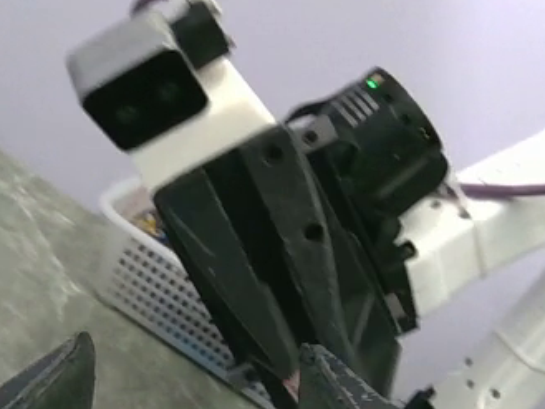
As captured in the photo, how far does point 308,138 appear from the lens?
266 millimetres

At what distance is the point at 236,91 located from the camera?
0.268 meters

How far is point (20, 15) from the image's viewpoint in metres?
0.825

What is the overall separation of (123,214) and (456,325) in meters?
0.442

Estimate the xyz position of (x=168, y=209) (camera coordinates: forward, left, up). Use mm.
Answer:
(245, 40, -2)

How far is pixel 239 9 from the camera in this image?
784 millimetres

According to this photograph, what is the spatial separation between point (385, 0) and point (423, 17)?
46 millimetres

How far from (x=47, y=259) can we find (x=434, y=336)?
0.488 meters

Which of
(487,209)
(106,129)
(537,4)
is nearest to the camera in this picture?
(106,129)

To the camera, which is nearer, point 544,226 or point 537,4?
point 544,226

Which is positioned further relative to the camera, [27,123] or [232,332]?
[27,123]

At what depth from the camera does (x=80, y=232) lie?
0.765 meters

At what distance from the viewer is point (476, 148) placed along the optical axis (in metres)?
0.772

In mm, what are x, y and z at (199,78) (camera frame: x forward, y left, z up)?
(257, 29, 48)

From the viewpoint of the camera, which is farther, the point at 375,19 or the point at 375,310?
the point at 375,19

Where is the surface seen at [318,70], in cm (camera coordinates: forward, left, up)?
(78.5, -5.2, 15.4)

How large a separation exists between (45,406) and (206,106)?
0.573 feet

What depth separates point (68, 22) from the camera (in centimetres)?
81.7

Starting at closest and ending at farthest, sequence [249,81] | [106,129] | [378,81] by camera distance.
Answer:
[106,129], [378,81], [249,81]

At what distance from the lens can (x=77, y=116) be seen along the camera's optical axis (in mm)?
842

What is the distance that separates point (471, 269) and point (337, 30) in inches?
17.69

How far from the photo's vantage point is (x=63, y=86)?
836 millimetres

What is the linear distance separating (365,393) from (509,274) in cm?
74.4
